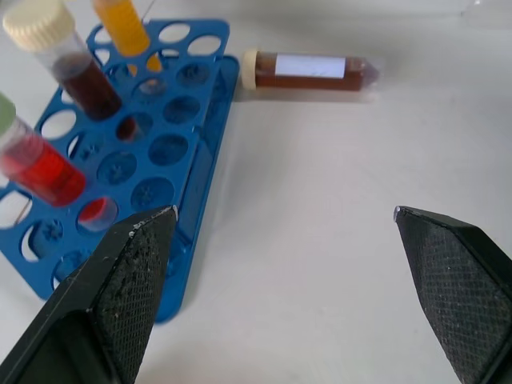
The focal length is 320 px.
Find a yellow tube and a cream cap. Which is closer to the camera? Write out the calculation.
Yellow tube: at (120, 19), depth ≈ 24.0 cm
Cream cap: at (248, 71), depth ≈ 26.7 cm
Compare the depths: 24.0 < 26.7
Answer: yellow tube
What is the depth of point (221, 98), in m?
0.27
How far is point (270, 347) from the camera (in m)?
0.19
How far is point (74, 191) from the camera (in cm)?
19.9
